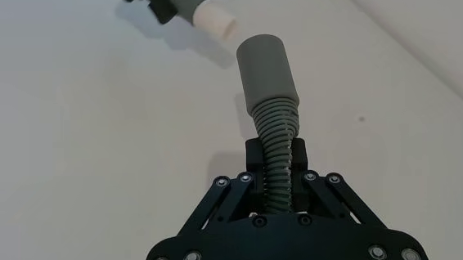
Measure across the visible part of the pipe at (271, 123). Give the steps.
True size: about 2.3 cm
Edge pixels: (255, 126), (298, 119)
Size in the image = sqrt((298 - 255)^2 + (126 - 119)^2) = 44 px
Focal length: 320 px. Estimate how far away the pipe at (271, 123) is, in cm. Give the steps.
Distance = focal length * true size / size in the image = 320 * 2.3 / 44 = 16.7 cm
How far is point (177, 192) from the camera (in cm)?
24.8
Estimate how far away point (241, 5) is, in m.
0.439
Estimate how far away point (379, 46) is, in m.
0.449
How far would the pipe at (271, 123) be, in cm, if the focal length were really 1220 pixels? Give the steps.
Distance = focal length * true size / size in the image = 1220 * 2.3 / 44 = 63.8 cm
